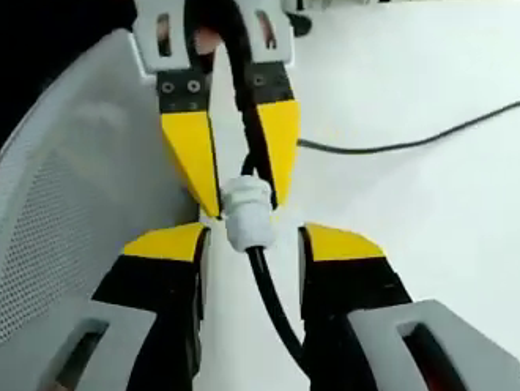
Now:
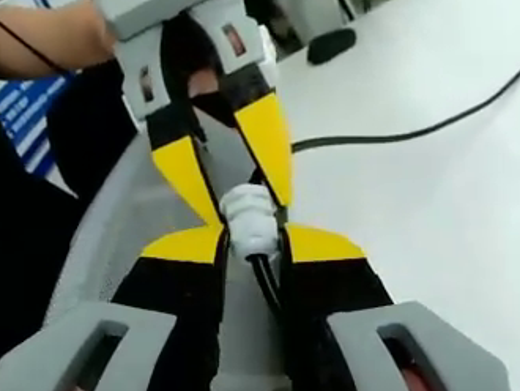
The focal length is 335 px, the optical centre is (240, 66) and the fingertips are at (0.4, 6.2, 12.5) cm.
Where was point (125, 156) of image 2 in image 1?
[65, 78]
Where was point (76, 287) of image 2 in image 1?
out of view
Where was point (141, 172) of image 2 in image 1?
[77, 98]
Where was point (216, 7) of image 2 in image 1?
out of view
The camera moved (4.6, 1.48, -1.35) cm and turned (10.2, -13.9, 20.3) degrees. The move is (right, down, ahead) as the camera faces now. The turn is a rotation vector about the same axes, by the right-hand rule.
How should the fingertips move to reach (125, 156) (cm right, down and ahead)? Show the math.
Match in image 1: (65, 78)
Lens distortion: too large to triangulate
Depth by eye ≈ 32.5 cm
Right of the camera ≈ -12.0 cm
Down from the camera ≈ 9.4 cm
Offset = (right, down, depth) − fingertips = (-12.0, 9.4, 32.5) − (0.4, 6.2, 12.5) = (-12.4, 3.2, 20.0) cm
Between the fingers? no
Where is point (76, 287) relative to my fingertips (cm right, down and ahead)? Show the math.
Match in image 1: out of view, so can't triangulate
Depth by eye ≈ 19.1 cm
Right of the camera ≈ -12.5 cm
Down from the camera ≈ 16.9 cm
Offset = (right, down, depth) − fingertips = (-12.5, 16.9, 19.1) − (0.4, 6.2, 12.5) = (-12.9, 10.7, 6.6) cm
Between the fingers? no
